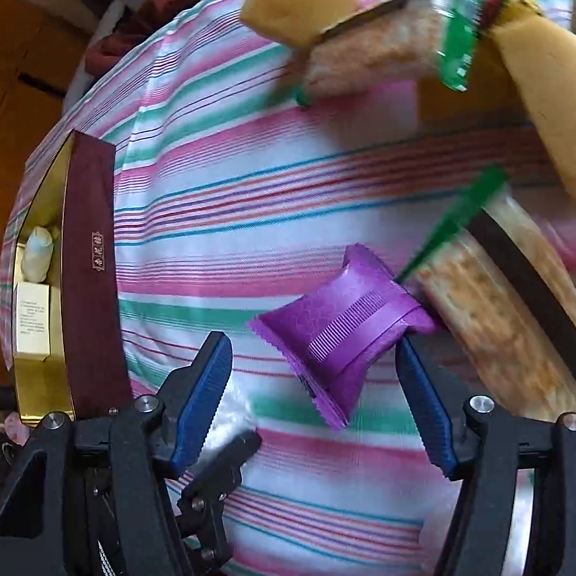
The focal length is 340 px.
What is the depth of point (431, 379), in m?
0.084
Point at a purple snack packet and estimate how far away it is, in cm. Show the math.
Pixel: (330, 333)
Endpoints: (296, 374), (403, 288)
Size in the image = sqrt((403 - 296)**2 + (374 - 288)**2) = 137 px
Physical size ~ 4.9 cm
Depth = focal length * physical size / size in the image = 340 * 4.9 / 137 = 12.2 cm
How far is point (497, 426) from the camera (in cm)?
6.1
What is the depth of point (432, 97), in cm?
13.2
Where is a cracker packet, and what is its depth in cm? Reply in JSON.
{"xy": [494, 279], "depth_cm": 10.2}
